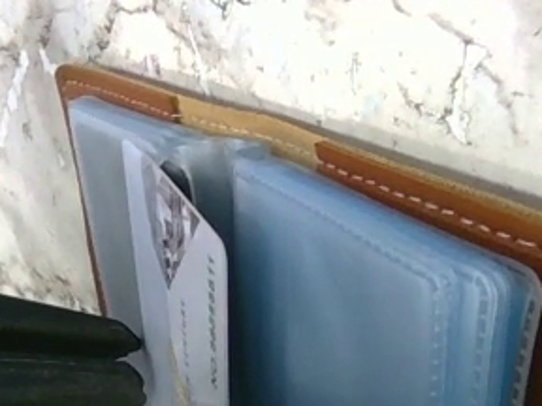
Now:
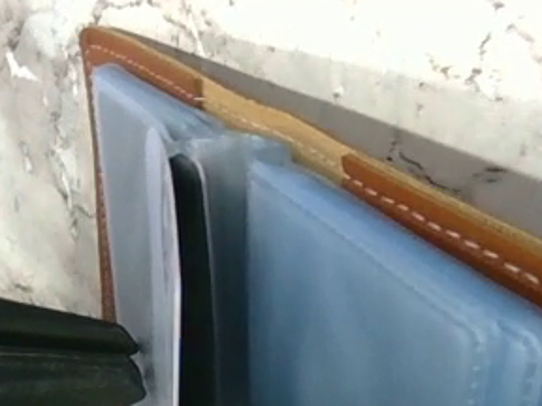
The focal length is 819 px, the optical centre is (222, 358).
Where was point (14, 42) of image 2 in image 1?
[45, 39]
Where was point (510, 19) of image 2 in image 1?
[479, 58]
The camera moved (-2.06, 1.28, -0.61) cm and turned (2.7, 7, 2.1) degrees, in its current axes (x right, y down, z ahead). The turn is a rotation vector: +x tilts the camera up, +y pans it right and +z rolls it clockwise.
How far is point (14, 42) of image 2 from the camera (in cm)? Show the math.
Match in image 1: (45, 39)
Lens distortion: small
Corrected for the turn = (45, 39) rotated by (-2.7, -7, -2.1) degrees = (-70, 81)
Parallax in x = -70 − 14 = -84 px
Pixels from centre = -70 − 222 = -292 px
Depth = (focal length × move right − pixels from centre × move ahead) / parallax = (819 × (-2.06) − (-292) × (-0.61)) / (-84) = (-1687.14 − 178.12) / (-84) = -1865.26 / (-84) = 22.2 cm
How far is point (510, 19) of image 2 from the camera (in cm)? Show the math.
Match in image 1: (479, 58)
Lens distortion: small
Corrected for the turn = (479, 58) rotated by (-2.7, -7, -2.1) degrees = (360, 102)
Parallax in x = 360 − 510 = -150 px
Pixels from centre = 360 − 222 = 138 px
Depth = (focal length × move right − pixels from centre × move ahead) / parallax = (819 × (-2.06) − 138 × (-0.61)) / (-150) = (-1687.14 − (-84.18)) / (-150) = -1602.96 / (-150) = 10.7 cm
